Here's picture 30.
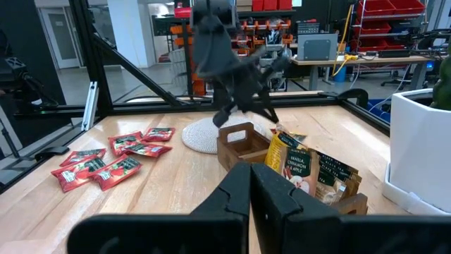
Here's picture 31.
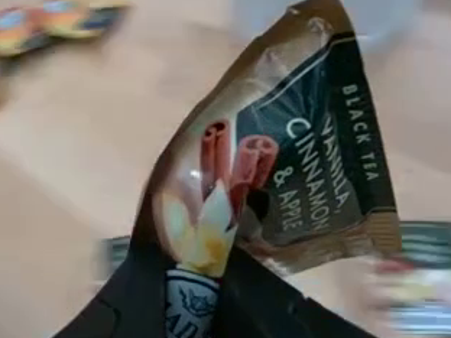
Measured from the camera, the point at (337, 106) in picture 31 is 90 mm away.
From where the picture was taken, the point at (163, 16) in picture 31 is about 400 mm away.
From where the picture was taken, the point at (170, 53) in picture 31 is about 367 mm away.
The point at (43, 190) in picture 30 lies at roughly 367 mm from the camera.
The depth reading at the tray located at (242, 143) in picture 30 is 451 mm.
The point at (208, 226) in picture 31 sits 87 mm from the camera.
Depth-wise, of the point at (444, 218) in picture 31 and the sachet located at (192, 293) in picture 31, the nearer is the sachet located at (192, 293) in picture 31.
